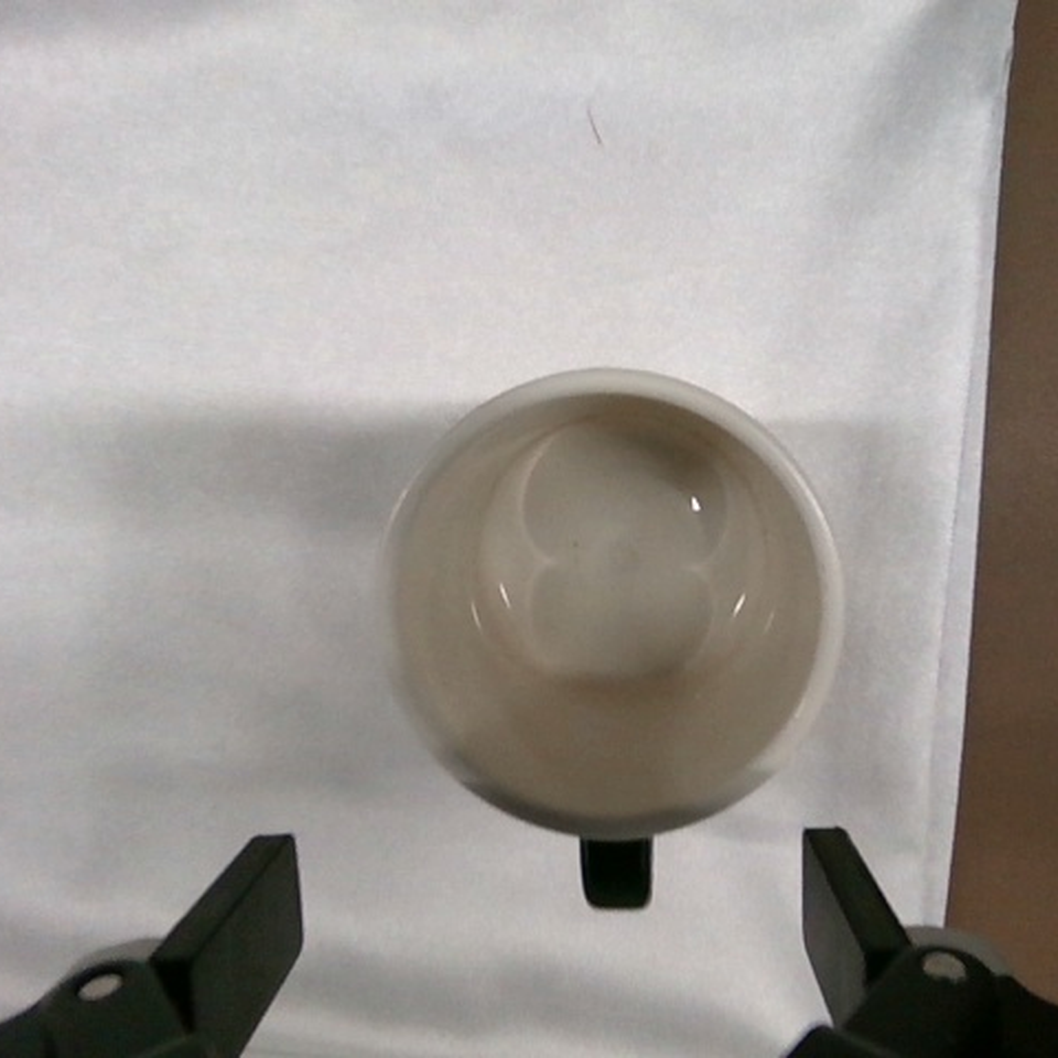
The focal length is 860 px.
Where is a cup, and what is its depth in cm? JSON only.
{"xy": [616, 594], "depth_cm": 25.3}
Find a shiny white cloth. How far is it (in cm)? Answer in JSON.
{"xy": [223, 247], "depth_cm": 25.5}
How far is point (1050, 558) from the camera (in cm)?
25.1
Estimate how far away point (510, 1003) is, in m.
0.26
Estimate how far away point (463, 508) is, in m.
0.23
